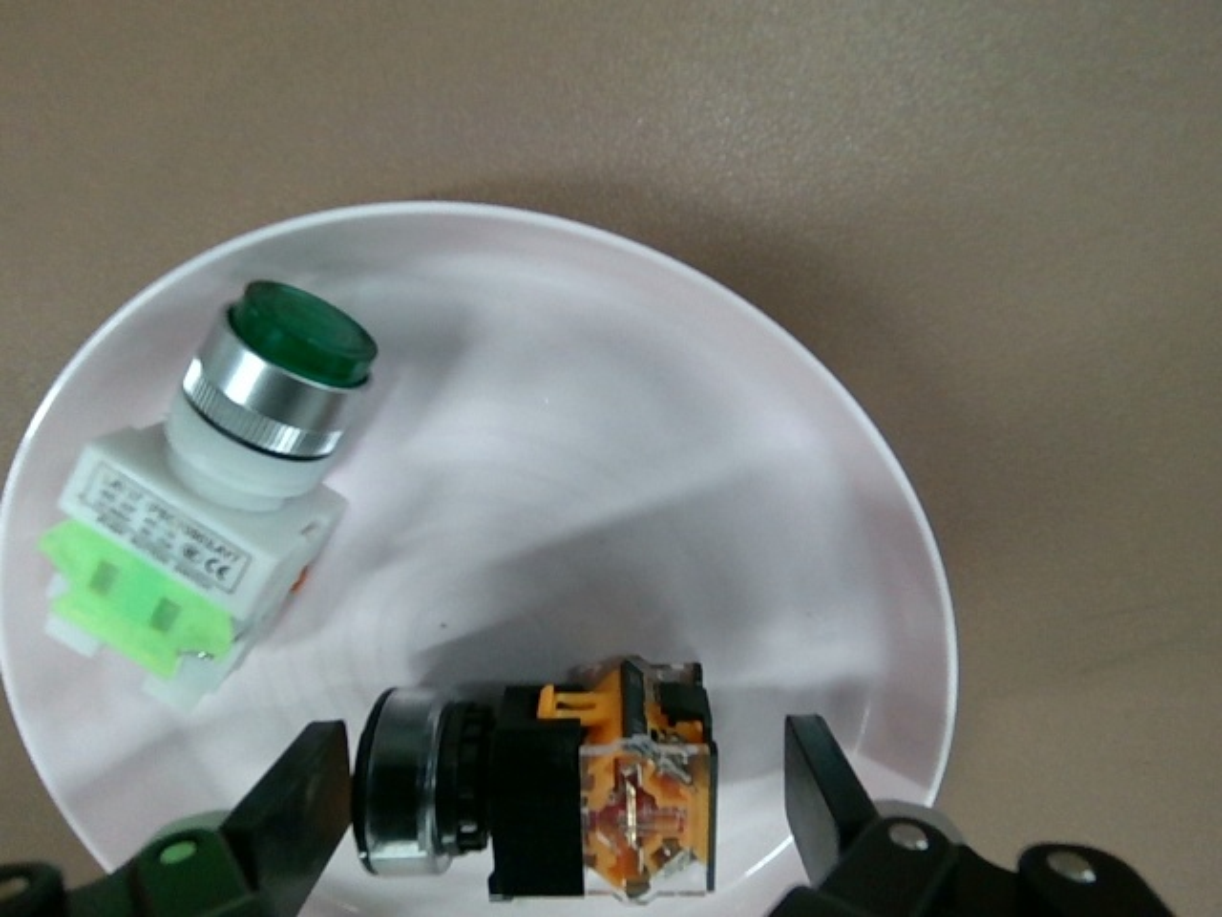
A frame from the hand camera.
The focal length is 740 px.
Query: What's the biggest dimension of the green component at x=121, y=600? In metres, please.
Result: Roughly 0.03 metres at its longest.
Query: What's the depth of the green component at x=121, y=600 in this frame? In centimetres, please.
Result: Approximately 13 centimetres.
